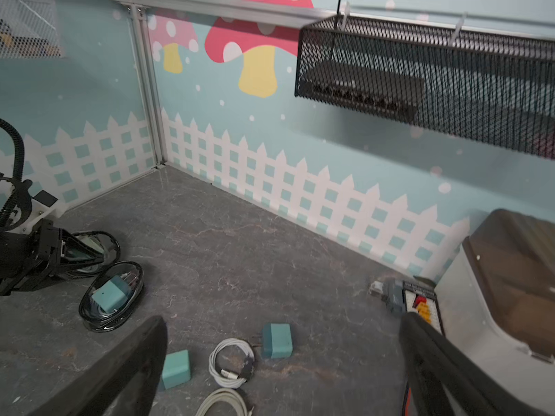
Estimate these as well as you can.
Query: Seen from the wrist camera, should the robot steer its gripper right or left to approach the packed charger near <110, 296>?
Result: Left
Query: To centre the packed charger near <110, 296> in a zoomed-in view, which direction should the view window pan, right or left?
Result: Left
